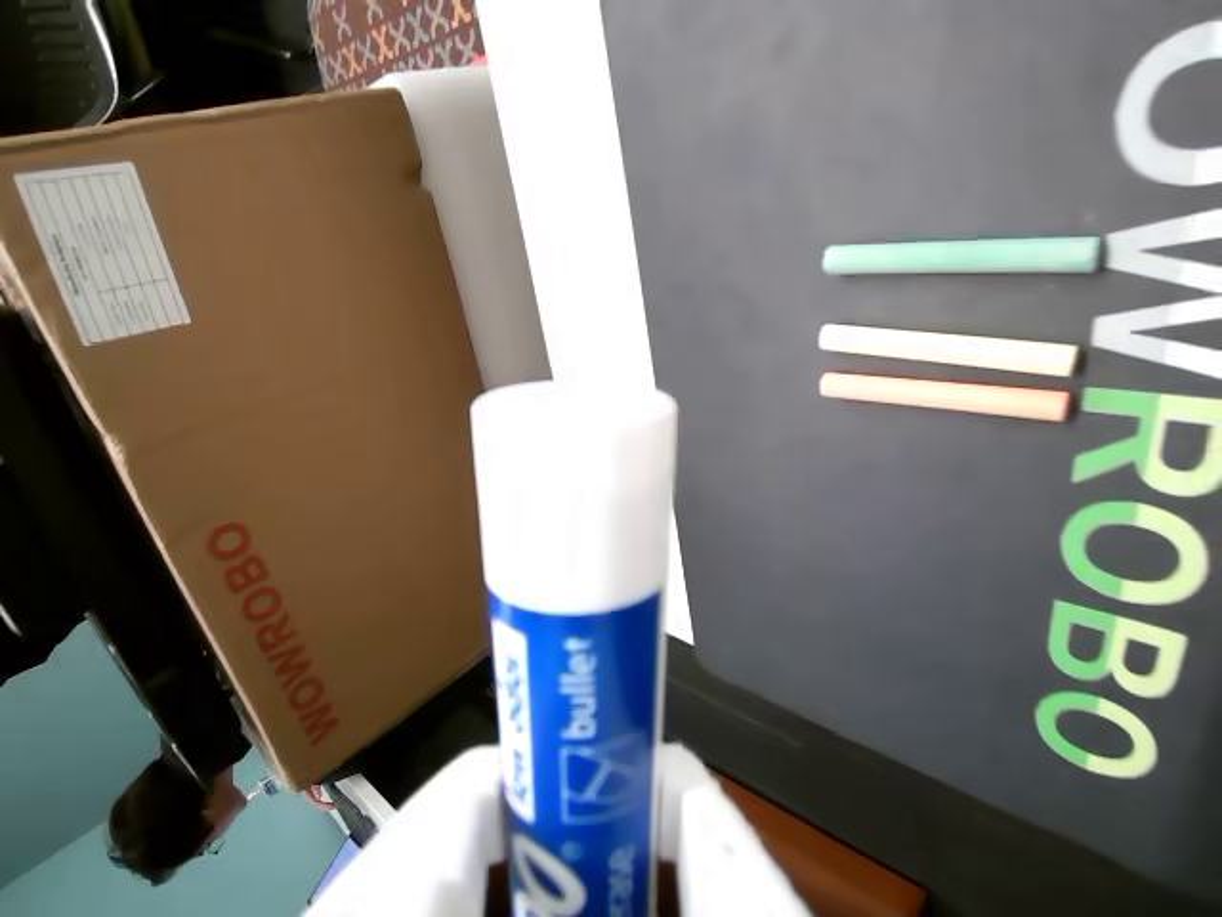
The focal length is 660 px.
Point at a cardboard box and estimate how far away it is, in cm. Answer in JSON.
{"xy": [231, 276], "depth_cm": 34.0}
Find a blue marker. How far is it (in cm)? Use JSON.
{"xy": [575, 673], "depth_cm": 8.1}
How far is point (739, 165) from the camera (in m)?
0.25
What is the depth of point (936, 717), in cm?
29.9
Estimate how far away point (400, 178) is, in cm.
39.9
